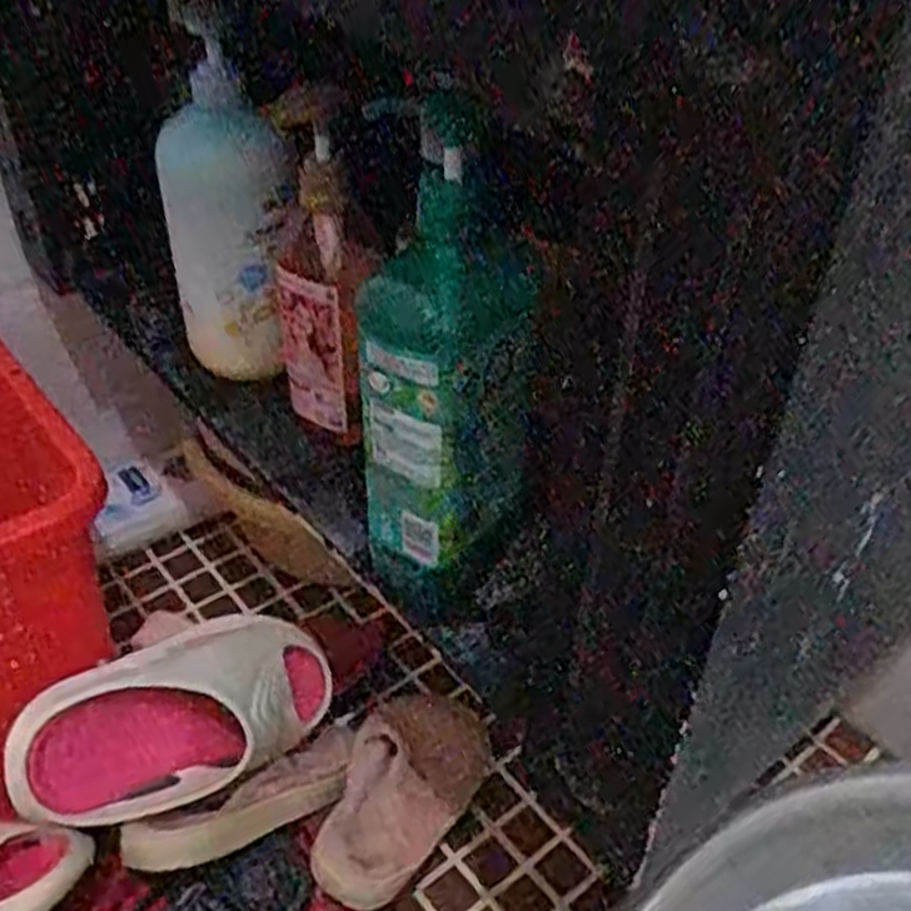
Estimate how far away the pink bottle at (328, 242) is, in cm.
61.8
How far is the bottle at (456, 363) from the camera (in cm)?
48.6
